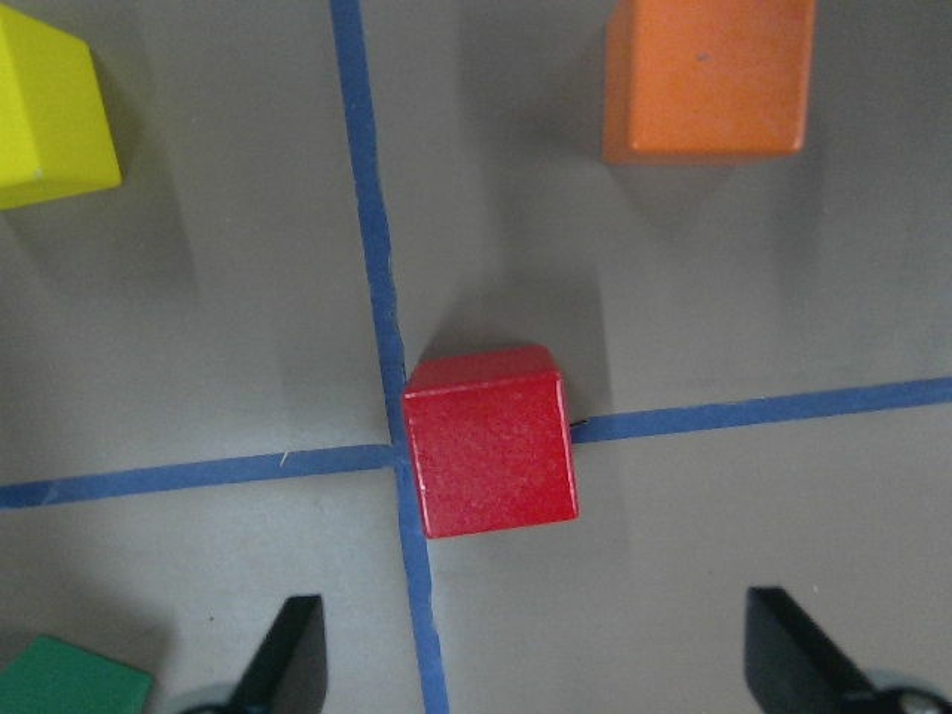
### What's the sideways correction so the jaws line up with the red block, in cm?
1.0 to the left

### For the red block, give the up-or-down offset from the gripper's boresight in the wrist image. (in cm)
3.4 up

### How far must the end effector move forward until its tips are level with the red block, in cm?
5.1

